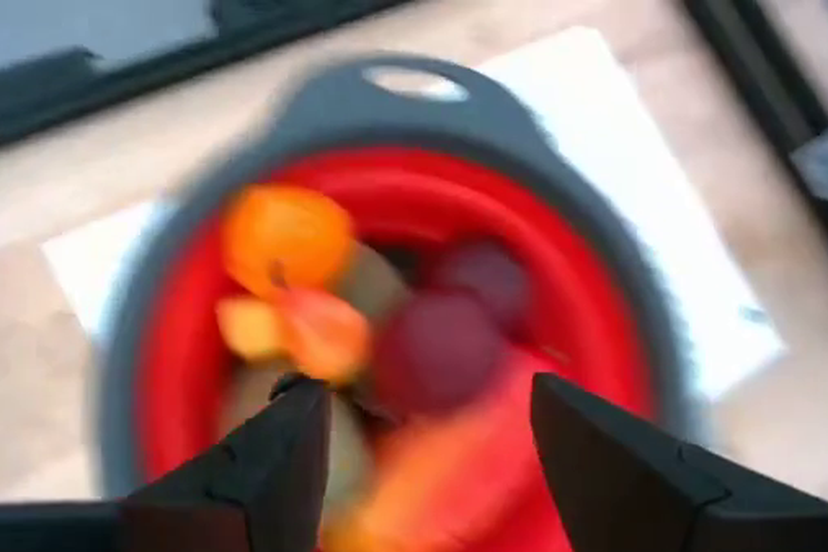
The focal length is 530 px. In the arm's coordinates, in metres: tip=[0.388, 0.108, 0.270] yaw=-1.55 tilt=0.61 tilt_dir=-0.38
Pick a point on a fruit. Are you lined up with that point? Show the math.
Fruit: pixel (392, 333)
Spot straight below the gripper: (347, 401)
Gap right in the image ≈ 0.011 m
Gap up in the image ≈ 0.022 m
Image right, in the arm's axes = (cos(yaw), sin(yaw)) = (cos(-1.55), sin(-1.55)) = (0.021, -1.000)
Image up, in the arm's axes = (-sin(yaw), cos(yaw)) = (1.000, 0.021)
Move = gap right × image right + gap up × image up = 0.011 × (0.021, -1.000) + 0.022 × (1.000, 0.021) = (0.022, -0.011) m
Goal = tip + move = (0.388, 0.108) + (0.022, -0.011) = (0.410, 0.097) m
Distance to move = √(0.022² + (-0.011)²) = 0.025 m
Lined up (within 0.02 m)? 0.025 ≥ 0.02, so no
